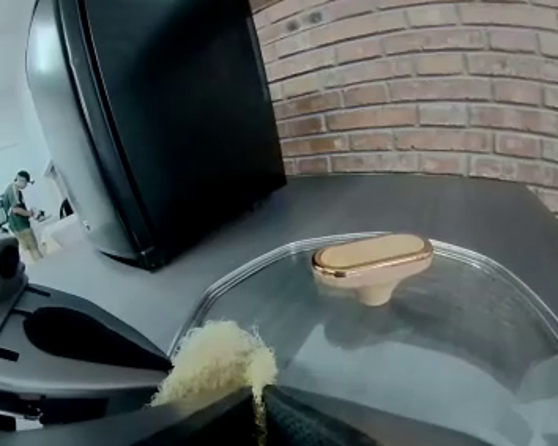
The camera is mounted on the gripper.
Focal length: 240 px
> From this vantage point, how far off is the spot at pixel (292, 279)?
24.6 cm
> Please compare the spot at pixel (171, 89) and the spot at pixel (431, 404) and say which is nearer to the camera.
the spot at pixel (431, 404)
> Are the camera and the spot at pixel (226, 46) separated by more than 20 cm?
yep
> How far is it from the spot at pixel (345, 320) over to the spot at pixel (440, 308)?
8.2 cm
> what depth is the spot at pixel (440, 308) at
17.0 cm
